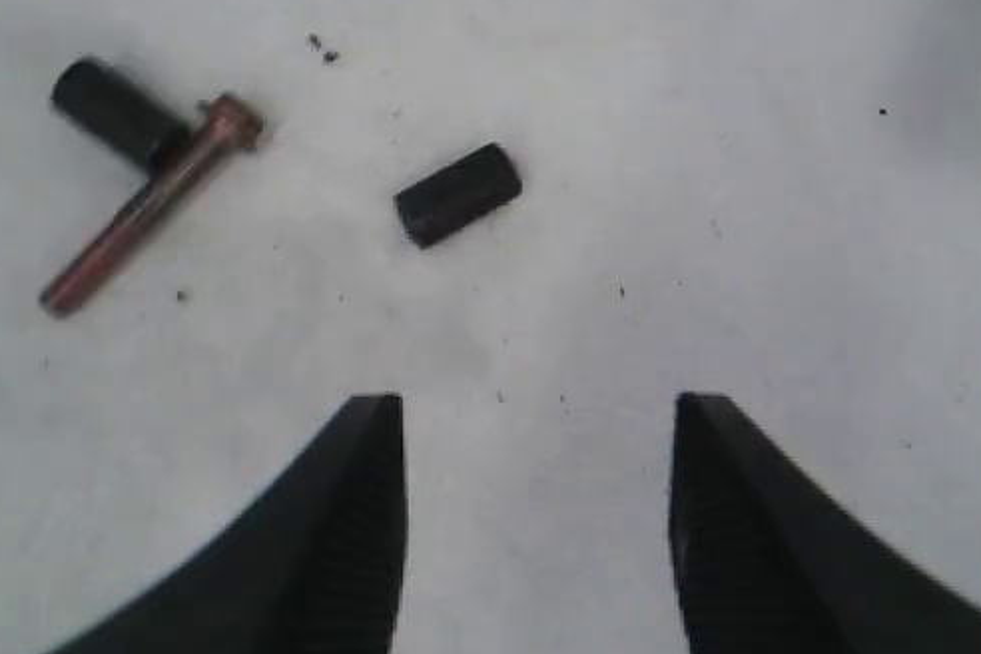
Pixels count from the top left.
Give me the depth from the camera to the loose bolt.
roughly 10.4 inches
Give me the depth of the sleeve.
roughly 10.5 inches
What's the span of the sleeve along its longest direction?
roughly 1.4 inches
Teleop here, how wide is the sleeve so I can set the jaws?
roughly 0.7 inches
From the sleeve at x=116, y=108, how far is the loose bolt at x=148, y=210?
roughly 1.2 inches
